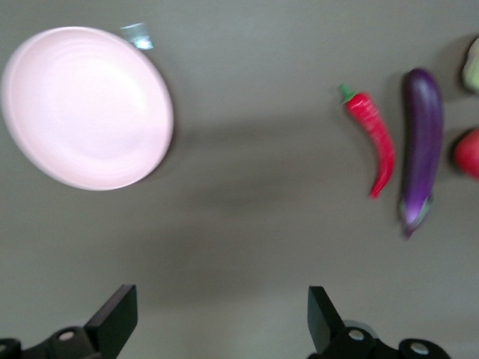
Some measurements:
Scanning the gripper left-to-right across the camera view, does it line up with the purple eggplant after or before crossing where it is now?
after
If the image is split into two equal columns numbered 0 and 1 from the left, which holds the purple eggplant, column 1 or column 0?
column 1
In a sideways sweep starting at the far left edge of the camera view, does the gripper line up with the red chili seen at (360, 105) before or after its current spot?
after
